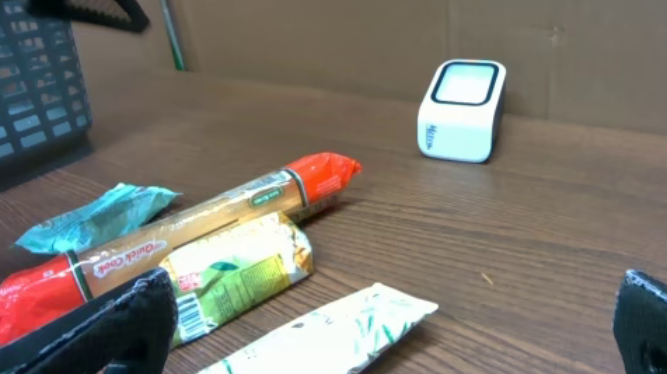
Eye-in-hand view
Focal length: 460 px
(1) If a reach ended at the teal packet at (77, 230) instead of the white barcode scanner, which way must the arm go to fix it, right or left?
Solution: right
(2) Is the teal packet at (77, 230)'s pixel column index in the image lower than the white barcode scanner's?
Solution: yes
